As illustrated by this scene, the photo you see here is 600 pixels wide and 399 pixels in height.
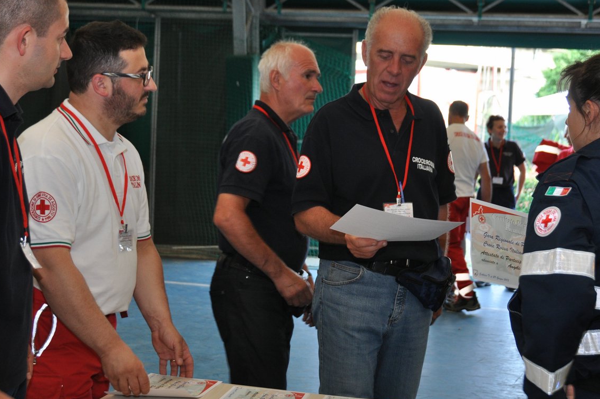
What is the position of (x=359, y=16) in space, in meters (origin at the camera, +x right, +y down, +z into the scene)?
(0.72, -2.21, 7.91)

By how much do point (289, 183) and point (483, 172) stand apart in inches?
186

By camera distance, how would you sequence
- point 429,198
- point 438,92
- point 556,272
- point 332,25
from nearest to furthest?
point 556,272
point 429,198
point 332,25
point 438,92

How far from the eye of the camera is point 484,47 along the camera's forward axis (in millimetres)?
8569

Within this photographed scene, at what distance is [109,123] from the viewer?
1931mm

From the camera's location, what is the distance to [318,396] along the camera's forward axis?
1638 millimetres

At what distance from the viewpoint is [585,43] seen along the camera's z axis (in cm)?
808

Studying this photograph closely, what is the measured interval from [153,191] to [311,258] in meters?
2.28

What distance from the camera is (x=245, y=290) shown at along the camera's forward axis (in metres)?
2.35

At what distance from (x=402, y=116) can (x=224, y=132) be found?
21.7 ft

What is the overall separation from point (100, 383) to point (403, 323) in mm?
914

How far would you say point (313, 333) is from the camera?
16.8 feet

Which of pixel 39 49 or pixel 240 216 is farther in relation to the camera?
pixel 240 216

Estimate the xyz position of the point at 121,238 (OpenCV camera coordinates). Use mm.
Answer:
(-513, 113, 1889)

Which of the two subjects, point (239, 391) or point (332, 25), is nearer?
point (239, 391)

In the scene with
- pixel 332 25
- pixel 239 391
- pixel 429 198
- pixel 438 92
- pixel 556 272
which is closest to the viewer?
pixel 556 272

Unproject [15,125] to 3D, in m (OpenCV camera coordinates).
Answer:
(-0.59, -0.15, 1.39)

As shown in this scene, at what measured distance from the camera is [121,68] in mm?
1938

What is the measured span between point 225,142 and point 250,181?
0.75 ft

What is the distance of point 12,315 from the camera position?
1327 millimetres

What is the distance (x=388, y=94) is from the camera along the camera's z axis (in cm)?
205

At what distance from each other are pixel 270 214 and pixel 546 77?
10207 mm

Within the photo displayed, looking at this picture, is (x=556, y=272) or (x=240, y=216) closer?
(x=556, y=272)
